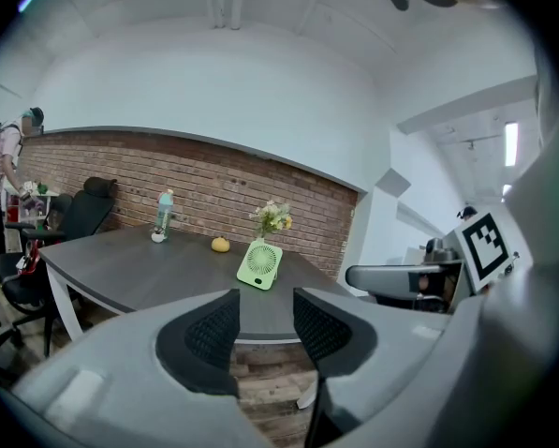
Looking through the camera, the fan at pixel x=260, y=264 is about 51.5 centimetres away.
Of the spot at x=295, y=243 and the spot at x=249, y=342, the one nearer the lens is the spot at x=249, y=342.
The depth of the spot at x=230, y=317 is 9.1 centimetres.
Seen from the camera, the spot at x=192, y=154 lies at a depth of 87.9 centimetres.
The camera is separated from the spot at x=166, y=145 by 80.8 centimetres.
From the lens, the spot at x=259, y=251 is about 54.3 centimetres away.
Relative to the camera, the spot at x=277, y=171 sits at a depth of 107.5 centimetres.
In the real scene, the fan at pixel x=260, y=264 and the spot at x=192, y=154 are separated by 95.7 centimetres, point to point.
